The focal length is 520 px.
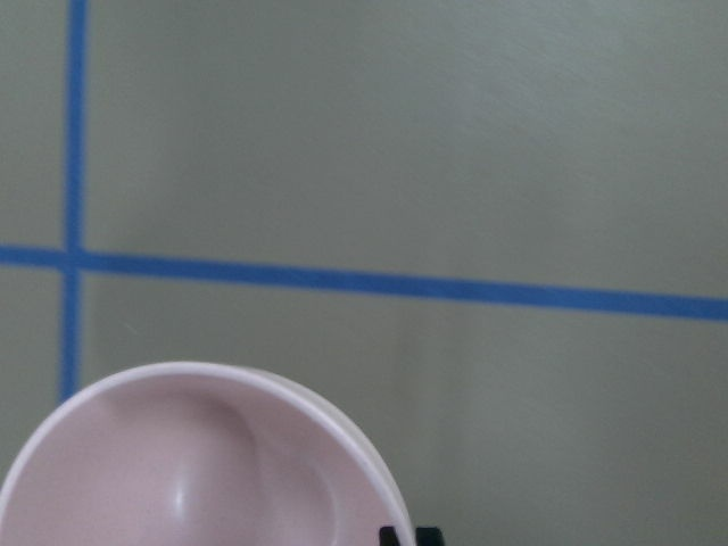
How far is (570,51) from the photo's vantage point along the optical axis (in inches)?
9.64

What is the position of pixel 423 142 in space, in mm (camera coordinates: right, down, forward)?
(28, -61, 250)

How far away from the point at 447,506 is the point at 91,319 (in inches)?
7.95

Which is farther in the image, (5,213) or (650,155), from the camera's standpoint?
(5,213)

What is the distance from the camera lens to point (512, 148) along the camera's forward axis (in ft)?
0.812

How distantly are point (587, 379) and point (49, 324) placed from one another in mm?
269

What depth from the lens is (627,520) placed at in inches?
9.89

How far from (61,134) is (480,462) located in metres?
0.263

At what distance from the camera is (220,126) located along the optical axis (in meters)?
0.256

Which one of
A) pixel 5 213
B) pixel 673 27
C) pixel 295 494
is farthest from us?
pixel 5 213

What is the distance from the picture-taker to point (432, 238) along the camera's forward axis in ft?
0.826

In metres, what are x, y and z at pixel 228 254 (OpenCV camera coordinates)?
(-0.067, -0.008, 0.260)

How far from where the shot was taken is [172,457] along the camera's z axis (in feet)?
0.664

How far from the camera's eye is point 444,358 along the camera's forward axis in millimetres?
253

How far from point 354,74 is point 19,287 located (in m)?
0.202

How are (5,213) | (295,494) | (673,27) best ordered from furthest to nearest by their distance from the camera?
(5,213)
(673,27)
(295,494)

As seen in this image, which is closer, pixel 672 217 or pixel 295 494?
pixel 295 494

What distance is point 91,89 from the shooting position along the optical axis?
0.260 metres

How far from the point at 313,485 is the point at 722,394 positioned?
193 millimetres

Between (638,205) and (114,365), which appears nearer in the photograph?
(638,205)

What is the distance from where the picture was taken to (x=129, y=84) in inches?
10.19

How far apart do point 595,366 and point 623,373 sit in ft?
0.044

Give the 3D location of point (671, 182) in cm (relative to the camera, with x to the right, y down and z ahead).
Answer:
(14.3, -4.1, 24.3)
